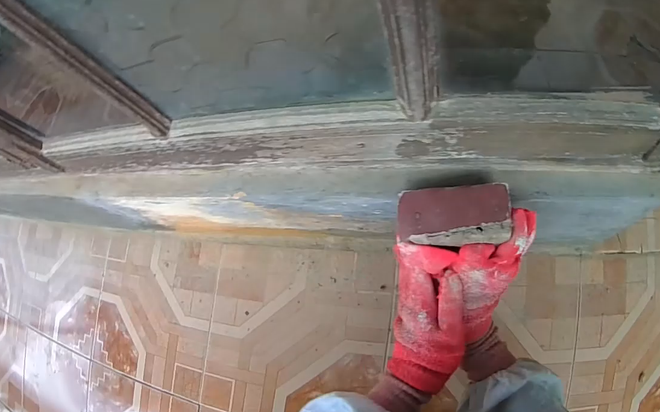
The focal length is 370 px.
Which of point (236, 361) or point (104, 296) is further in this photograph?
point (104, 296)

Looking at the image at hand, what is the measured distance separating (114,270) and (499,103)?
0.77m

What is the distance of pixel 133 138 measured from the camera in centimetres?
30.9

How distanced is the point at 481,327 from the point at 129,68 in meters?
0.40

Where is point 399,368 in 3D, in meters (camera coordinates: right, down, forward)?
(0.075, 0.162, 0.344)

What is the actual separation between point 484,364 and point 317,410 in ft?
0.60

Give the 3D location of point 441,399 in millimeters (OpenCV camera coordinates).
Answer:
(174, 282, 476)

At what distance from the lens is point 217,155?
32.4 centimetres

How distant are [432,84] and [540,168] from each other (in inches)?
6.24

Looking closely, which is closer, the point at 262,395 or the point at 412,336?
the point at 412,336

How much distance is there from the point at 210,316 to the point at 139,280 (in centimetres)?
18.9

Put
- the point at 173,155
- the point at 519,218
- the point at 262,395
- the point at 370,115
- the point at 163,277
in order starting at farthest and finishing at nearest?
the point at 163,277
the point at 262,395
the point at 173,155
the point at 519,218
the point at 370,115

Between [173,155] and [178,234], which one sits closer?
[173,155]

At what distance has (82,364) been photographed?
0.64 m

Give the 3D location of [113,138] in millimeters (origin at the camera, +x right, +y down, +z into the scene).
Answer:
(-208, -66, 311)

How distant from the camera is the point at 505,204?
28.4 cm

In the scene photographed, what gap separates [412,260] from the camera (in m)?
0.34

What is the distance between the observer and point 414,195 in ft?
1.03

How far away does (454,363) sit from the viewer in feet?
1.07

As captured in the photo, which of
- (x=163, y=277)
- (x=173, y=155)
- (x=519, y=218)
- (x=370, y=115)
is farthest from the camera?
(x=163, y=277)

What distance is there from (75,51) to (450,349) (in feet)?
1.28

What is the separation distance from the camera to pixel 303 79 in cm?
23.9

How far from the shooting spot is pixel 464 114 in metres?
0.24
